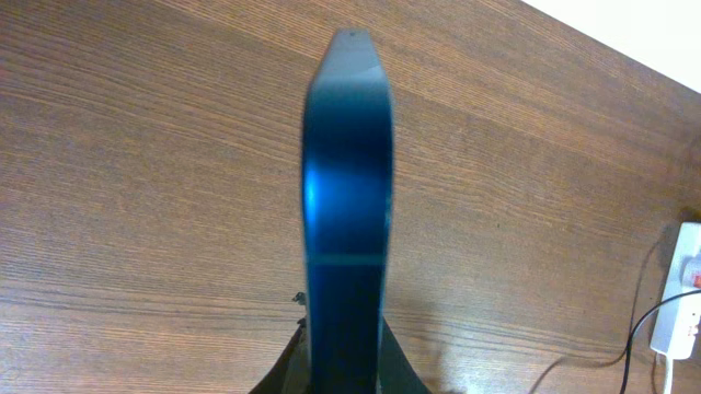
Do you think pixel 670,39 or pixel 666,345 is closer to the camera?
Answer:
pixel 670,39
What's nearer the camera in this picture, pixel 638,278 or pixel 147,267?
Answer:
pixel 147,267
Depth reading at pixel 661,188? Give it in cm. No need to be exact.
Answer:
53 centimetres
